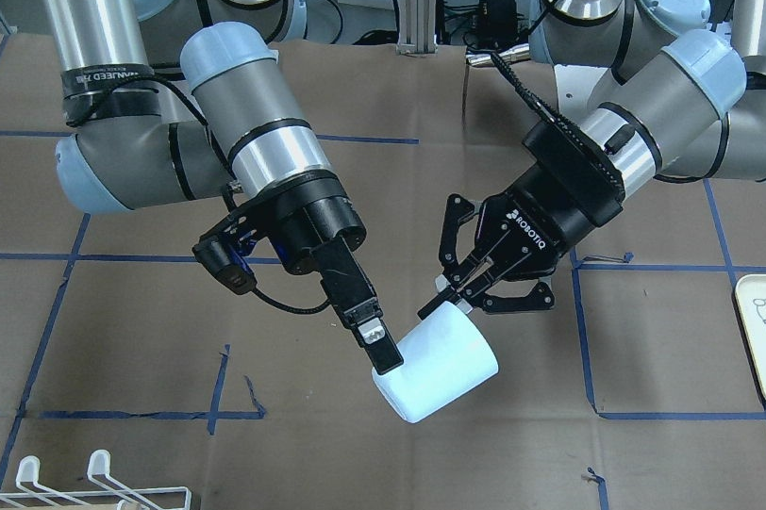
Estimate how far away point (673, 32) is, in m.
0.93
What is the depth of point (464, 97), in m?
1.14
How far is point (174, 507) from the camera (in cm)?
77.5
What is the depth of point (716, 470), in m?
0.83
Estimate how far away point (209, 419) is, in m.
0.84
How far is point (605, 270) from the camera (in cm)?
98.6
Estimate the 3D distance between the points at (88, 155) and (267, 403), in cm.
37.4
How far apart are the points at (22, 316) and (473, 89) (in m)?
0.78
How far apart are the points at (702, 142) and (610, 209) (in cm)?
21.8
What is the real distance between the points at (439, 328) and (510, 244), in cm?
9.3
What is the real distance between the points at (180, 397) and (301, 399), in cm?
15.4
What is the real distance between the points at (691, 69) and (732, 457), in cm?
52.3
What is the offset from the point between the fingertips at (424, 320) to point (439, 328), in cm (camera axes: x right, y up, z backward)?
1.3, -0.7, 2.8
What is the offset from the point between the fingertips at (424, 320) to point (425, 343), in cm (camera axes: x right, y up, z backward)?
0.3, -1.9, 3.3
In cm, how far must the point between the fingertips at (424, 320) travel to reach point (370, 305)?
8.9
